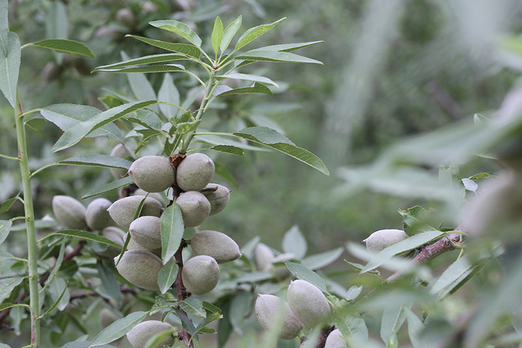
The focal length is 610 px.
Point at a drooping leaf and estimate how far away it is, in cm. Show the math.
Location: (96, 124)
Opposite edges: (51, 149), (155, 100)
Span in pixels = √((155 − 51)² + (149 − 100)²) = 115 px
Actual span ≈ 6.8 cm
Depth = focal length × actual span ÷ span in pixels = 610 × 6.8 ÷ 115 = 36.1 cm
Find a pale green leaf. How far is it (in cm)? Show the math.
Location: (64, 47)
Opposite edges: (23, 45), (95, 55)
Span in pixels = √((95 − 23)² + (55 − 45)²) = 73 px
Actual span ≈ 5.3 cm
Depth = focal length × actual span ÷ span in pixels = 610 × 5.3 ÷ 73 = 44.3 cm
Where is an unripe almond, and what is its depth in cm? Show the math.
Location: (131, 207)
Opposite edges: (109, 213), (160, 204)
Span in pixels = √((160 − 109)² + (213 − 204)²) = 52 px
Actual span ≈ 3.4 cm
Depth = focal length × actual span ÷ span in pixels = 610 × 3.4 ÷ 52 = 39.9 cm
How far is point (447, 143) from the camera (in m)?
0.237
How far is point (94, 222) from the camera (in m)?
0.501
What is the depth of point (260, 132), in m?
0.402
